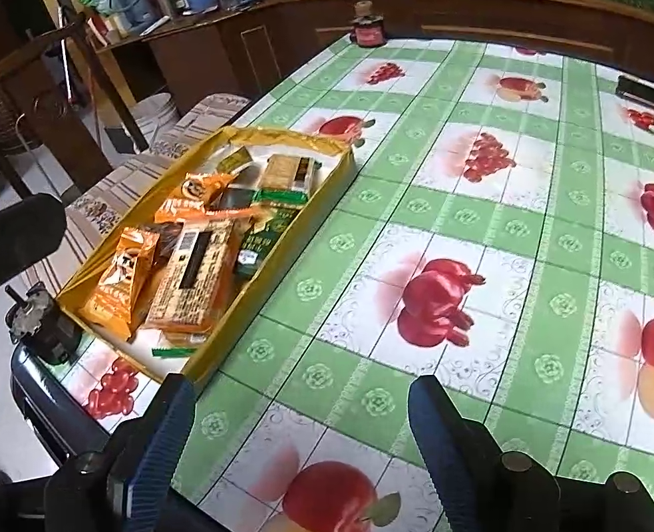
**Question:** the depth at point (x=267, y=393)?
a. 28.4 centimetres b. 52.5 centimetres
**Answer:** a

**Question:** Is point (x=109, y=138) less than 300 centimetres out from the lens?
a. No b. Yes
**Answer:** b

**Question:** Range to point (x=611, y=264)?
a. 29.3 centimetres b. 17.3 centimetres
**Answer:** a

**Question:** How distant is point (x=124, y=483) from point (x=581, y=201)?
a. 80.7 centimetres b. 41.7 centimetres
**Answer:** b

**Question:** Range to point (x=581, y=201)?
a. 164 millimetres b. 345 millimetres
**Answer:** b

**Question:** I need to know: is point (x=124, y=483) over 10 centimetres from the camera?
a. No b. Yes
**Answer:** a

